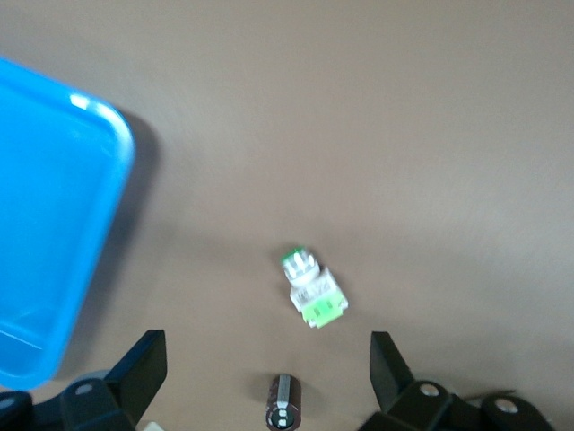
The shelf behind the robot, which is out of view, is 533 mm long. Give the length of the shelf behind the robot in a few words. 533 mm
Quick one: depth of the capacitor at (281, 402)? 27.6 centimetres
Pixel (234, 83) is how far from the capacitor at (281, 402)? 26.6 centimetres
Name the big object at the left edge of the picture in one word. Tray
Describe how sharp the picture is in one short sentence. The picture is slightly soft, with fine details hard to make out.
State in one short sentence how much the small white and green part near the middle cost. The photo can't show what that part cost, so I can't tell.
